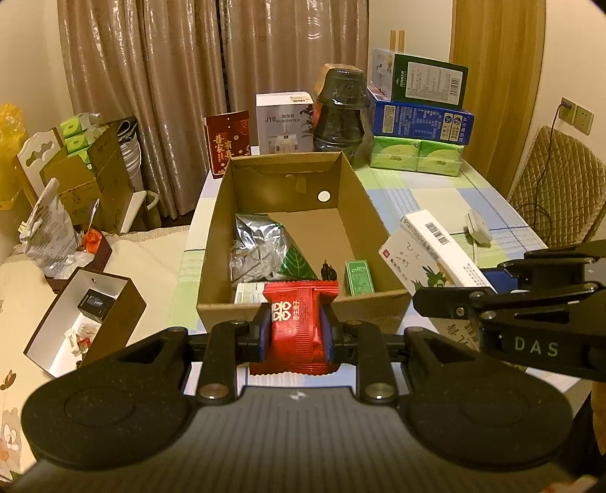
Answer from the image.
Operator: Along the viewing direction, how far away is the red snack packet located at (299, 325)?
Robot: roughly 5.3 in
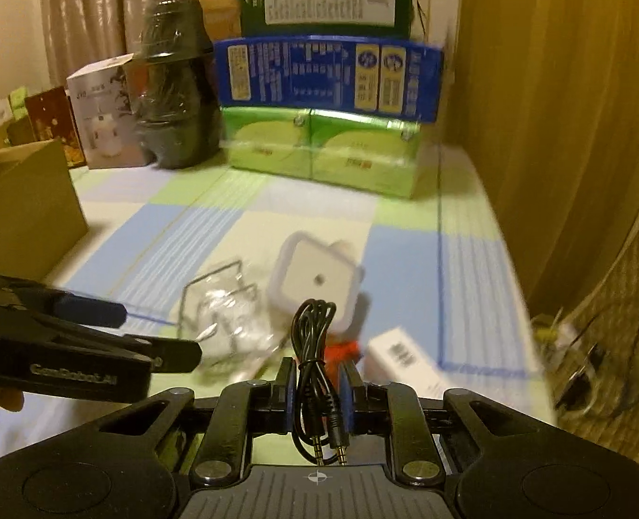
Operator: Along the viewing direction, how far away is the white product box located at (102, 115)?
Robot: roughly 18.2 in
